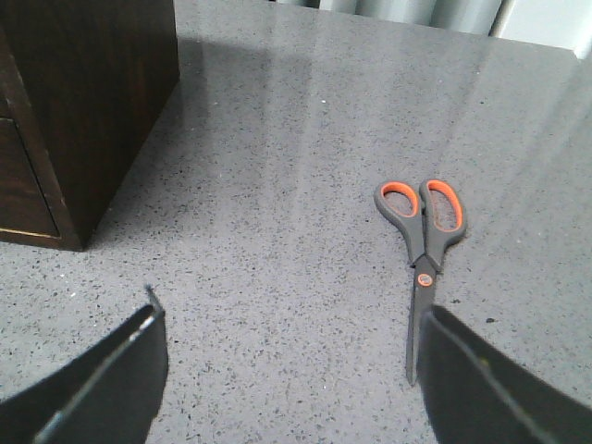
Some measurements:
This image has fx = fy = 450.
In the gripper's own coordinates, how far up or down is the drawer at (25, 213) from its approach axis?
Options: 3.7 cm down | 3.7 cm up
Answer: 3.7 cm down
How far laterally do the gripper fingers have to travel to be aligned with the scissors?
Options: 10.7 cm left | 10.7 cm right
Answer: 10.7 cm right
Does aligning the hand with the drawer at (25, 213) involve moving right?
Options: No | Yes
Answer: No
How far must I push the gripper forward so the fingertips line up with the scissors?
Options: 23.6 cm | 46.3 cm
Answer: 23.6 cm
